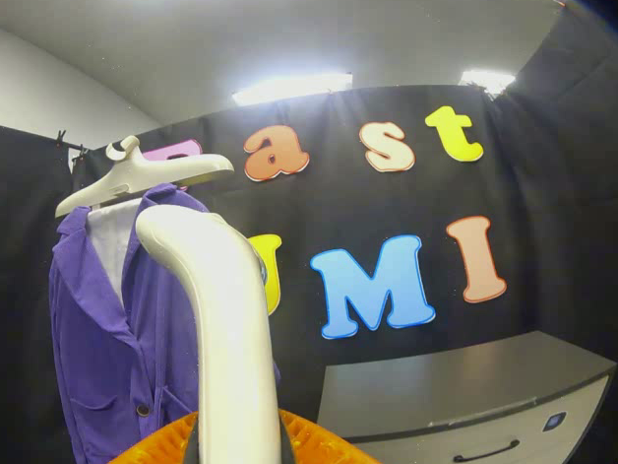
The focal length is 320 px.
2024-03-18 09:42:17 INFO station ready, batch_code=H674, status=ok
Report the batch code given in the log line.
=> The batch code is H674.
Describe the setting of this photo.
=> It is an indoor space with black cloth hung around it and bright lights on the ceiling.
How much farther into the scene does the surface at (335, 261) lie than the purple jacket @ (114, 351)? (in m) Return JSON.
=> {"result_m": 0.600}
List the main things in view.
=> purple jacket, hanger, colourful letters, drawer unit, black cloth, ceiling lights, pale curved object, orange gripper parts
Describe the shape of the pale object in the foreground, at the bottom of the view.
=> It is a long, smooth, rounded form that bends over to the left at its top.
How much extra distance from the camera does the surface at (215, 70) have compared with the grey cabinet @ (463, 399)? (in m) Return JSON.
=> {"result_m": 2.256}
